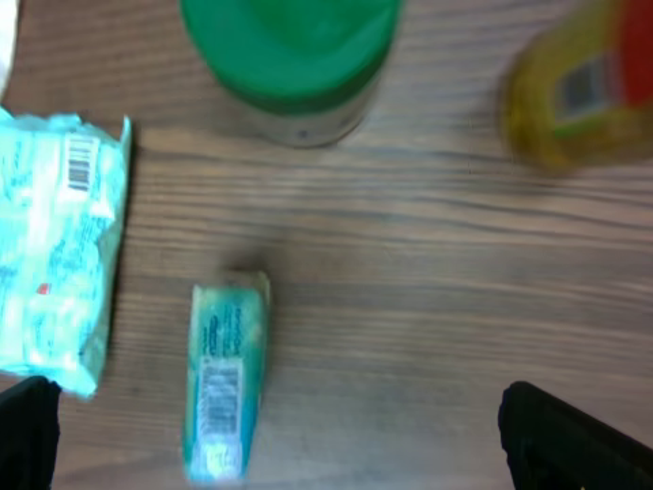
**sideways and vertical correction to aim the gripper at the bottle at (615, 95) in centimetres? Answer in JSON. Use signs: + is right and up.**
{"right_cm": 9.6, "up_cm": 5.7}

**Which way should the end effector shift to line up with the mint-green packet at (46, 170), left or right? Answer in JSON.**
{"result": "left"}

**Shift needed to aim at the green-lidded jar at (295, 52), excluding any forward motion in centimetres? Answer in JSON. Count right and up as positive.**
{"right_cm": 0.1, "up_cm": 6.8}

**how far left or right do the fingers have to go to be in line with the small teal packet at (231, 301)
[centimetres] Answer in JSON. Use signs: + is right.**
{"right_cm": -2.2}

**In this wrist-cam shot, should you move up or down to point straight at the mint-green packet at (46, 170)? Answer in JSON.**
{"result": "up"}

